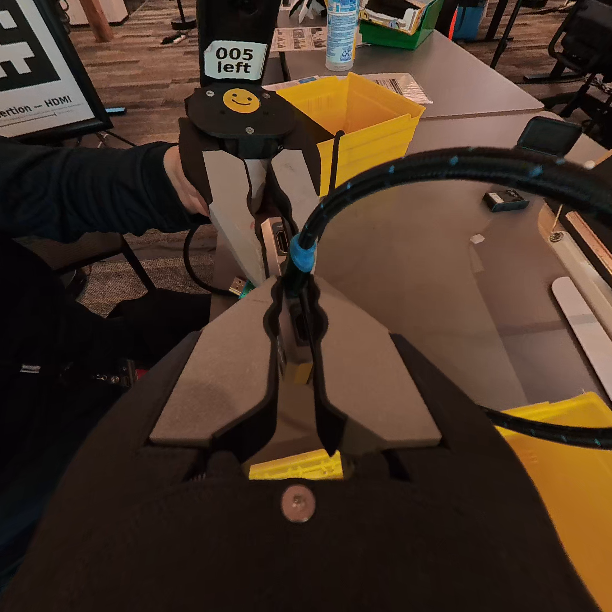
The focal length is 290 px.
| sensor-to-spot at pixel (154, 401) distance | 7.0 cm |
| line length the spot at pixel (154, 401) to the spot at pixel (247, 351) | 2.8 cm |
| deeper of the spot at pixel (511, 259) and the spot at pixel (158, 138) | the spot at pixel (158, 138) |
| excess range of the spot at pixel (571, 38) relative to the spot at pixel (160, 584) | 189.2 cm |
